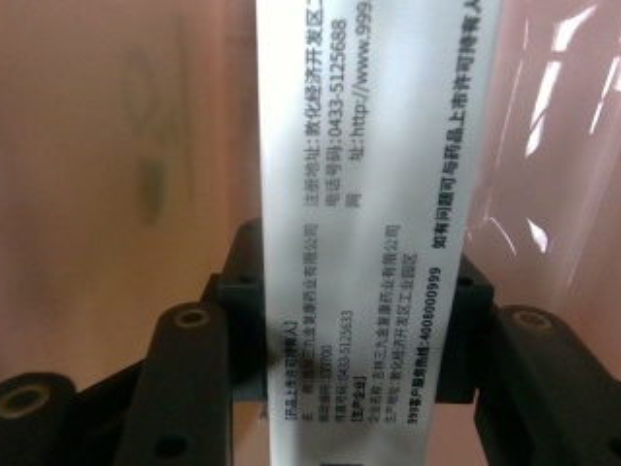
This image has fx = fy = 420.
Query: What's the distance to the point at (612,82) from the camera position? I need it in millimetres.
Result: ~146 mm.
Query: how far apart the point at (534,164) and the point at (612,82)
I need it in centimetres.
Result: ~3 cm.
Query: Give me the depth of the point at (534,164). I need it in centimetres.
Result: ~16 cm.
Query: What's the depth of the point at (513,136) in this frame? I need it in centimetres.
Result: ~16 cm.
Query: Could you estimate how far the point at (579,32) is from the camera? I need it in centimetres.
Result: ~14 cm.
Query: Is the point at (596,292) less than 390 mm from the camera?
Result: Yep.
